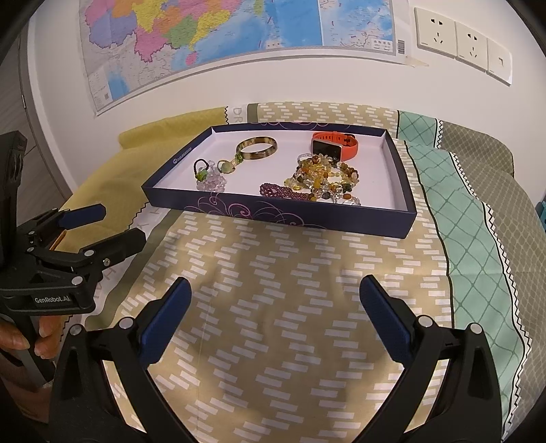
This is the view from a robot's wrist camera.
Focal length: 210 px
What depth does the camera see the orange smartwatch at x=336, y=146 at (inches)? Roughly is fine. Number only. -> 10
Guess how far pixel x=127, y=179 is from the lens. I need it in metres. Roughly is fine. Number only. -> 0.32
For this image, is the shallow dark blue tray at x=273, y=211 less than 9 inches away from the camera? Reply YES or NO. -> YES
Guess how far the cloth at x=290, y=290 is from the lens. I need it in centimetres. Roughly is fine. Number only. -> 15
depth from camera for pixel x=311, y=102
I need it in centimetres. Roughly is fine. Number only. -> 35
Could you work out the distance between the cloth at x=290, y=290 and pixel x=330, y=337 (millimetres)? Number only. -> 46
